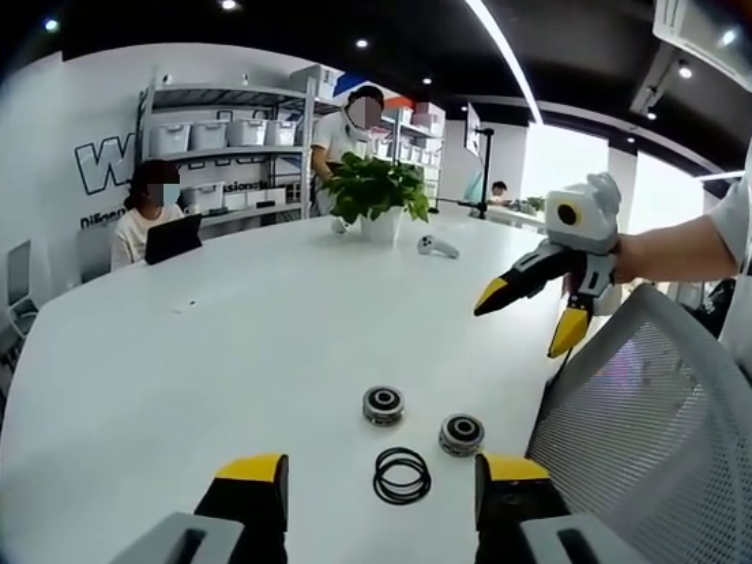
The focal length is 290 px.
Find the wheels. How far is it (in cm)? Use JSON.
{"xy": [383, 405], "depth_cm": 27.2}
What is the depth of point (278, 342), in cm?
38.1
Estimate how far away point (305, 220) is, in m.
1.282
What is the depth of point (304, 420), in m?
0.268
